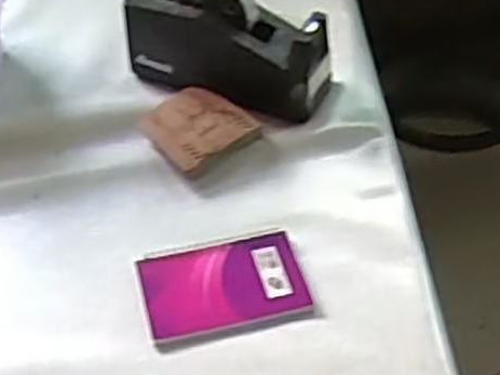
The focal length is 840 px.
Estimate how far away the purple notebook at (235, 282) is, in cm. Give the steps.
Edge pixels: (142, 304), (302, 272)
True span ≈ 13.2 cm
Span in the image = √((302 − 142)² + (304 − 272)²) = 163 px
Depth = focal length × true span ÷ span in the image = 840 × 13.2 ÷ 163 = 68.0 cm
